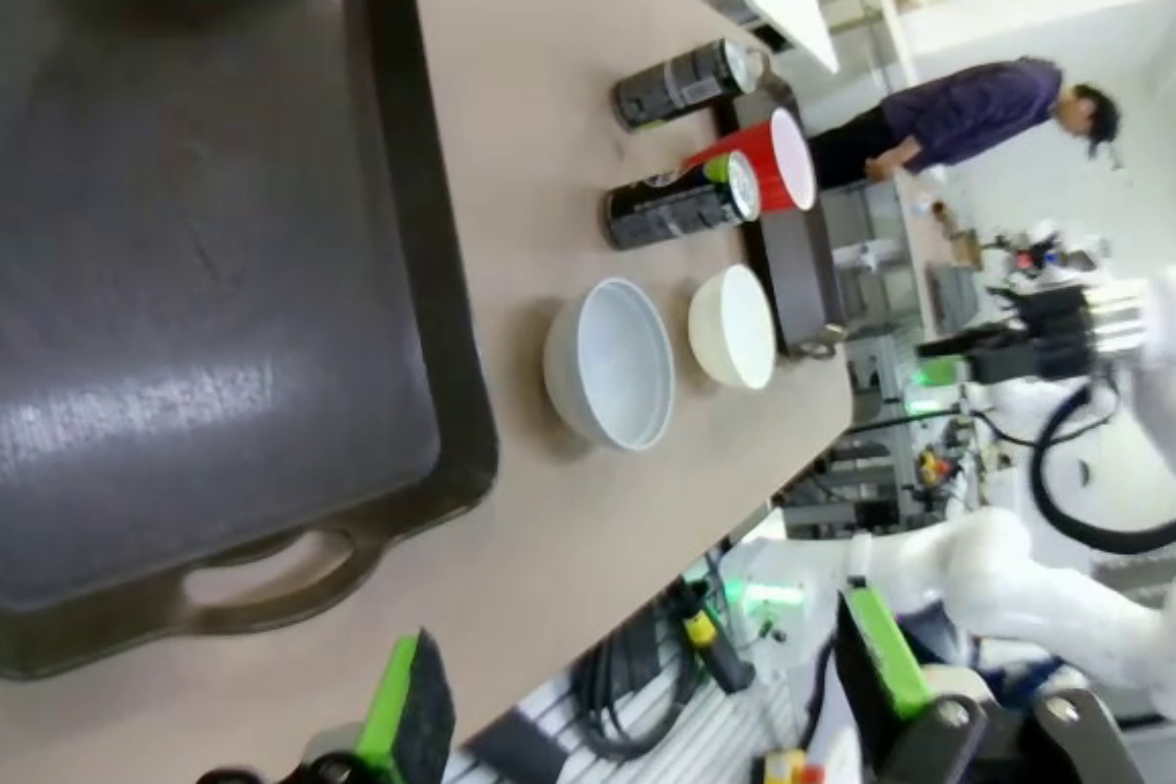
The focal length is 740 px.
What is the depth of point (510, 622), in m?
0.408
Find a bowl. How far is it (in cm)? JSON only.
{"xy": [608, 360], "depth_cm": 51.8}
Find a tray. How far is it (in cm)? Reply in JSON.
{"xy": [220, 362], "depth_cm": 28.2}
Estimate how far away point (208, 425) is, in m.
0.272
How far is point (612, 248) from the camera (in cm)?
57.6
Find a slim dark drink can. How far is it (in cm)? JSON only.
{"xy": [713, 193], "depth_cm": 51.3}
